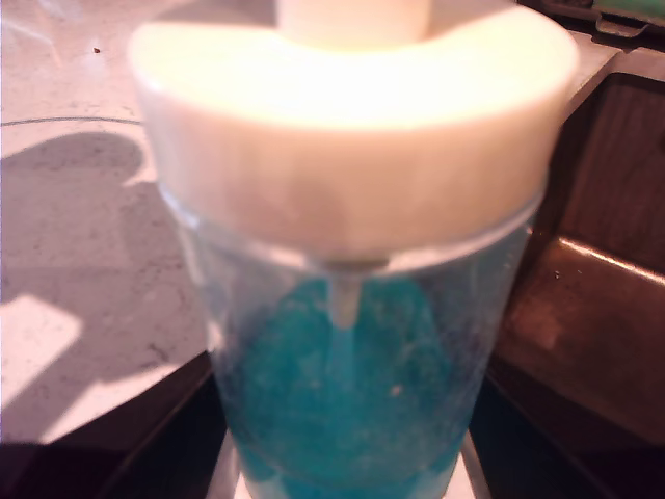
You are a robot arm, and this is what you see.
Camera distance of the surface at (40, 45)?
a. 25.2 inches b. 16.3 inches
b
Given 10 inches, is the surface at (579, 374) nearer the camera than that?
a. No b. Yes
a
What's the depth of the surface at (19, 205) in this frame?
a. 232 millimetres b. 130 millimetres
a
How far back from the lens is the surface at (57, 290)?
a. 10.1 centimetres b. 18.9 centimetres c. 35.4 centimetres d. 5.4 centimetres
b
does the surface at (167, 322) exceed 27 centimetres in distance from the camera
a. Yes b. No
b
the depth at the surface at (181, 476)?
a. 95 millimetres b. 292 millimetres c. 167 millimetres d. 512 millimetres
a
